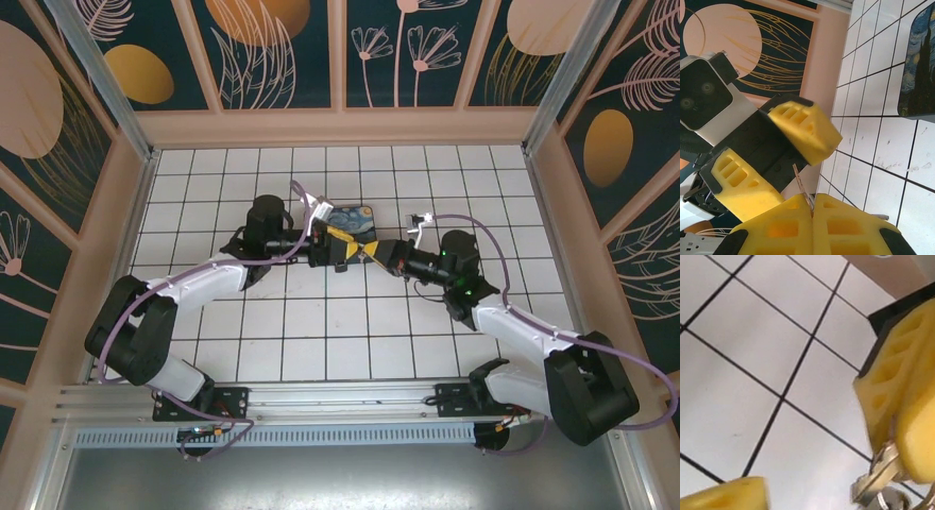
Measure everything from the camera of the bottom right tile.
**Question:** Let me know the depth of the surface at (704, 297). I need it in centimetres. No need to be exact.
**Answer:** Approx. 42 centimetres

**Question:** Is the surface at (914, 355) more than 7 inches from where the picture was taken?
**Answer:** Nope

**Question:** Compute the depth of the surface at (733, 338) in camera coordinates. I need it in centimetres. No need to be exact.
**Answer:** Approx. 41 centimetres

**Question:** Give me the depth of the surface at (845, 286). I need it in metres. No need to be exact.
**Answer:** Approx. 0.58 metres

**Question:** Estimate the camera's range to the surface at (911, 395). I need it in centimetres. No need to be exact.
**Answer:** Approx. 12 centimetres

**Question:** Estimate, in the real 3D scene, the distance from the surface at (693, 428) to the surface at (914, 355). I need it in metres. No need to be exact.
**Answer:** Approx. 0.24 metres

